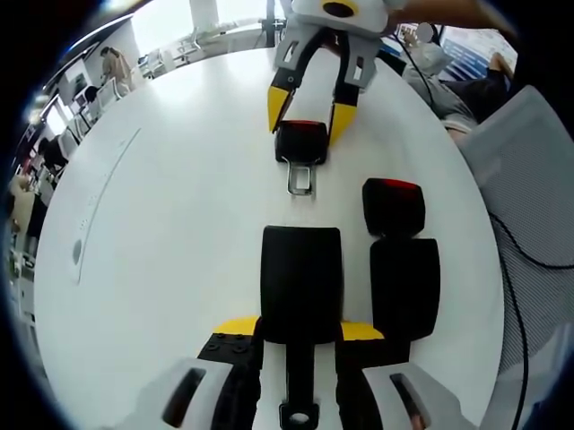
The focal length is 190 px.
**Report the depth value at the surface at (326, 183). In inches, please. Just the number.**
6.8

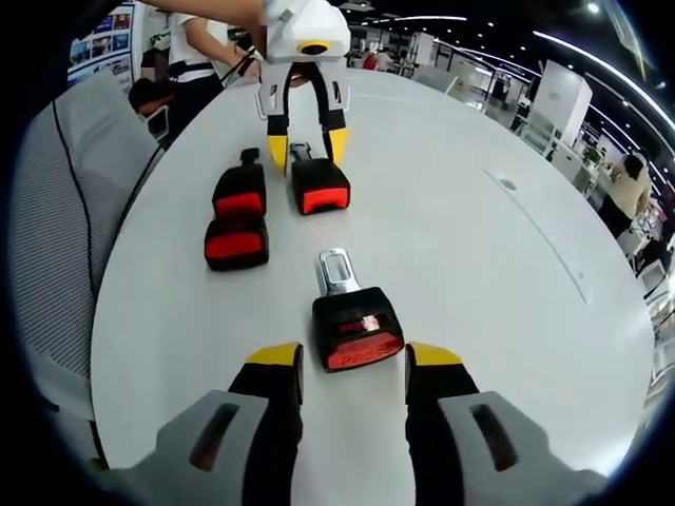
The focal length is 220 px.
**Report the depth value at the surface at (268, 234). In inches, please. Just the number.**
7.8

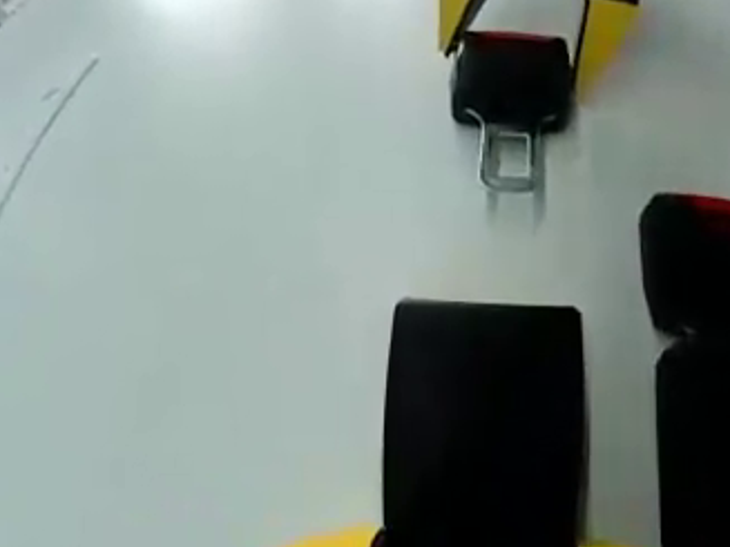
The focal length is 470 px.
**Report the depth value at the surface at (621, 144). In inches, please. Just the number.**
6.9

